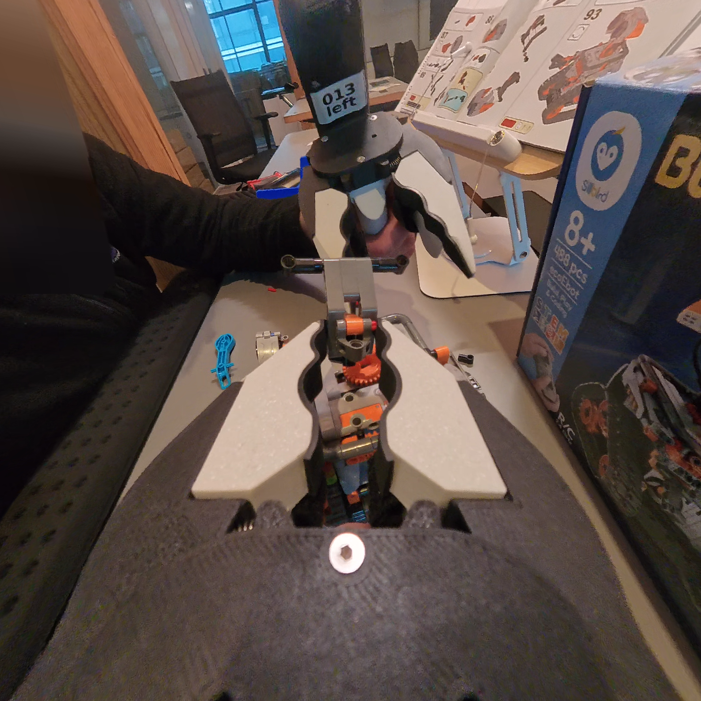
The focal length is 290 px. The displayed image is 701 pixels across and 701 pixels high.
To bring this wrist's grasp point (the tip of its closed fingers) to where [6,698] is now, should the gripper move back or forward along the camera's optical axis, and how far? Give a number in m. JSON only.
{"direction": "forward", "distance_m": 0.032}

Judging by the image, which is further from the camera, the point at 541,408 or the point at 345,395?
the point at 541,408

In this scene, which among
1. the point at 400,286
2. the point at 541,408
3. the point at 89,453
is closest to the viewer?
the point at 541,408

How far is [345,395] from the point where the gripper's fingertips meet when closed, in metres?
0.05

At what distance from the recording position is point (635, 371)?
159 mm

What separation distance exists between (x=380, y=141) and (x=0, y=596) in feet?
1.43

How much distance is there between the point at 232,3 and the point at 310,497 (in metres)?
6.87

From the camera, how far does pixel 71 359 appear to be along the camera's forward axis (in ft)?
1.09

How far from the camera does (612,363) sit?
175 mm

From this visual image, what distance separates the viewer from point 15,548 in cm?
24.0

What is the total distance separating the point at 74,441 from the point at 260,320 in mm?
245

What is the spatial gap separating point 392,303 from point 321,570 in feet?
1.26

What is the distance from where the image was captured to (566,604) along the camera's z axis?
0.04 metres

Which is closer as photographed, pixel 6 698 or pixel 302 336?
pixel 302 336

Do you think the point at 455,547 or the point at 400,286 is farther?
the point at 400,286

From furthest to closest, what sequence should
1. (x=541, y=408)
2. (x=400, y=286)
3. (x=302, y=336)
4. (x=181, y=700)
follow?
(x=400, y=286), (x=541, y=408), (x=302, y=336), (x=181, y=700)

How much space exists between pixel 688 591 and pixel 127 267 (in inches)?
23.89

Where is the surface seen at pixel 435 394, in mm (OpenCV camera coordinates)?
(26, 13, 89)

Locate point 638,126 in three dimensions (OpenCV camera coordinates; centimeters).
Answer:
(13.2, -10.3, 13.5)

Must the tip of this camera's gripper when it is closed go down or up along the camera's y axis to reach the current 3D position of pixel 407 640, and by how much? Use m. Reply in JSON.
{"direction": "down", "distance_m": 0.055}

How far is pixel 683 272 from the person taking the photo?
0.411ft

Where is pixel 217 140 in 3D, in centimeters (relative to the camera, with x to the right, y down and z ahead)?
(-104.2, -164.3, 230.3)

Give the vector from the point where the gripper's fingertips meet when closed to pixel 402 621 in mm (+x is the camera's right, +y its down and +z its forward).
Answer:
(7, 54, -110)

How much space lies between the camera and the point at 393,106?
167.7cm

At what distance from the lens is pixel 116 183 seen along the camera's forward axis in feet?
1.28

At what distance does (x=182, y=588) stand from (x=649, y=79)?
0.24 m

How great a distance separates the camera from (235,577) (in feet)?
0.15
